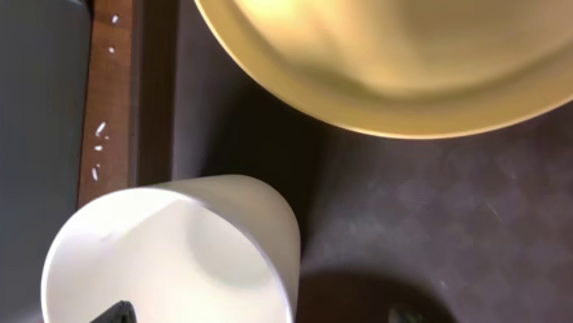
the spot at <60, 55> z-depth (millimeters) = 185
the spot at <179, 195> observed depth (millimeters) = 115
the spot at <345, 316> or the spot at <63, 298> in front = spot at <63, 298>
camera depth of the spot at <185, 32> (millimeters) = 192
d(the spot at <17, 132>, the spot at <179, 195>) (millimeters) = 99
